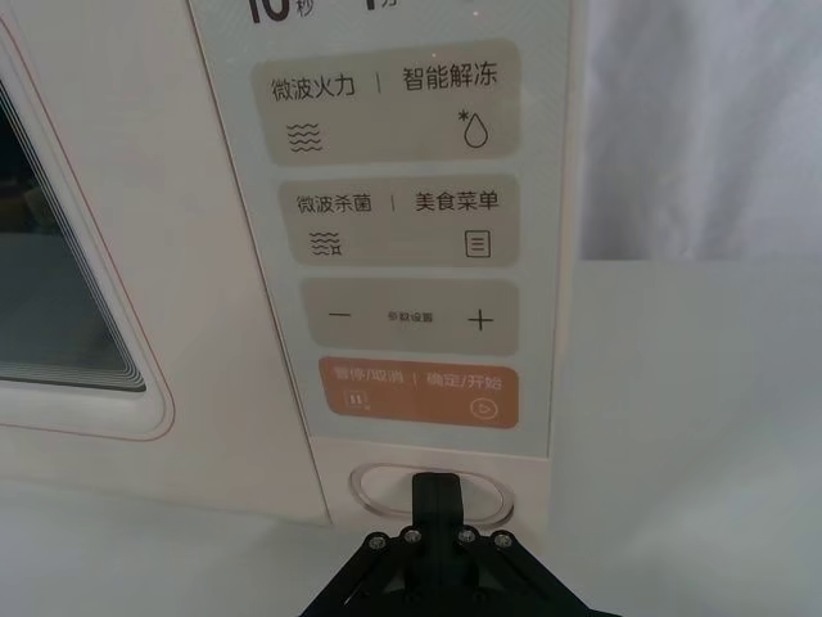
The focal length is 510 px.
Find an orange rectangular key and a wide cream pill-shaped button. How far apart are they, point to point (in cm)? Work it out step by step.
Orange rectangular key: at (420, 392), depth: about 14.9 cm
Wide cream pill-shaped button: at (387, 489), depth: about 17.7 cm
Difference across the image: about 4.0 cm
Depth difference = 17.7 - 14.9 = 2.8 cm
Total distance = sqrt(difference across the image^2 + depth difference^2) = sqrt(4.0^2 + 2.8^2) = 4.9 cm
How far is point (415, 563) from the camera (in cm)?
13.5
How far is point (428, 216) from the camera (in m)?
0.119
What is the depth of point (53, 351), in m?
0.190
